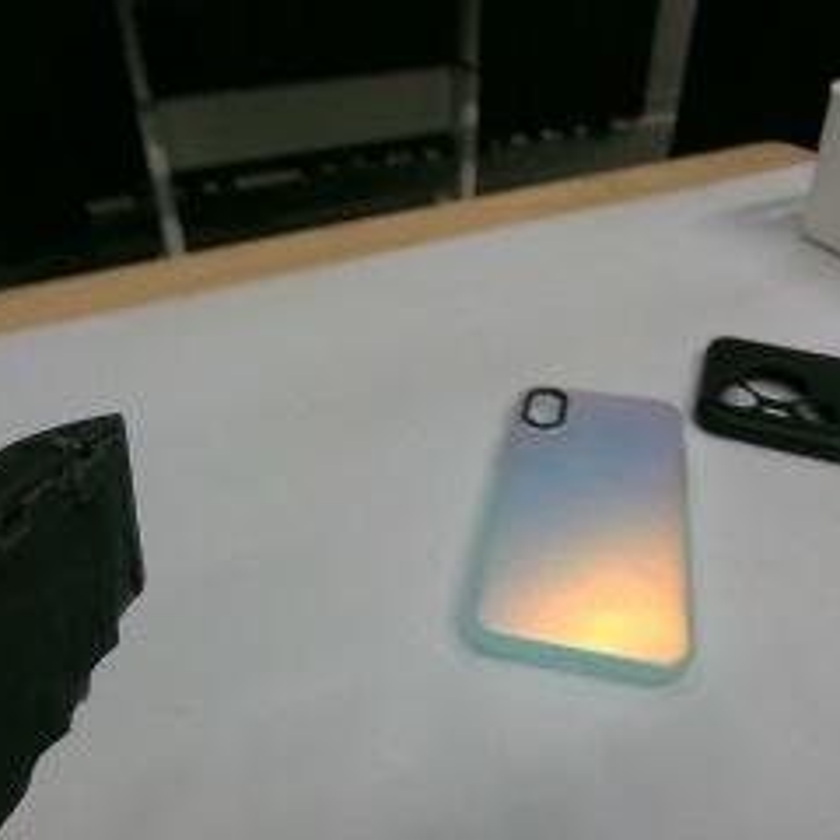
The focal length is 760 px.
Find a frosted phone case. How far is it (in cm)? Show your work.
Pixel: (579, 589)
Edges: (487, 521), (688, 546)
Apparent size = √((688 - 487)² + (546 - 521)²) = 203 px
True size ≈ 7.6 cm
Depth = focal length · true size / apparent size = 760 · 7.6 / 203 = 28.5 cm
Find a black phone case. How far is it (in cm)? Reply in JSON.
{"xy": [824, 407], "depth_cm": 34.4}
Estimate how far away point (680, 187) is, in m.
0.632
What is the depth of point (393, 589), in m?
0.268
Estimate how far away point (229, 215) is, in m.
2.069
